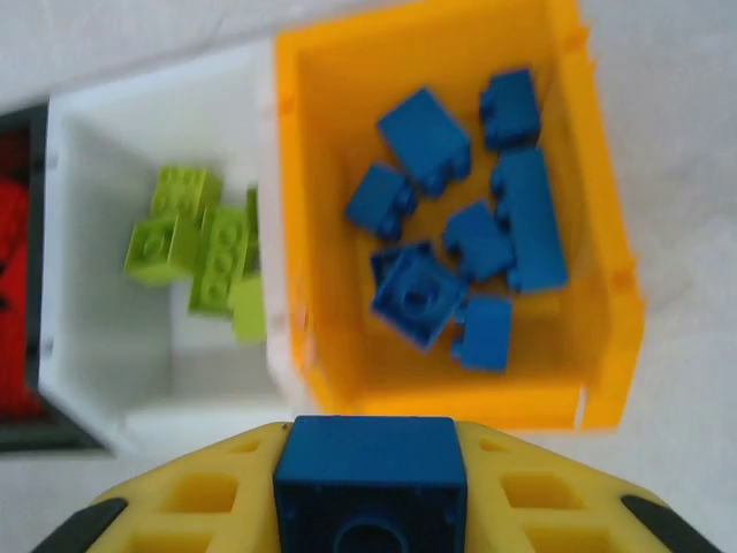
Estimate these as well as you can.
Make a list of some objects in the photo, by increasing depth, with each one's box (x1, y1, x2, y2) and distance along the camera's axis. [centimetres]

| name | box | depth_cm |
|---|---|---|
| orange plastic bin | [275, 0, 643, 429] | 19.8 |
| lime green toy brick | [228, 273, 266, 343] | 23.0 |
| white plastic bin | [39, 40, 311, 454] | 23.8 |
| lime green toy brick | [124, 215, 199, 286] | 24.1 |
| lime green toy brick | [189, 207, 249, 316] | 25.9 |
| lime green toy brick | [151, 166, 222, 222] | 26.1 |

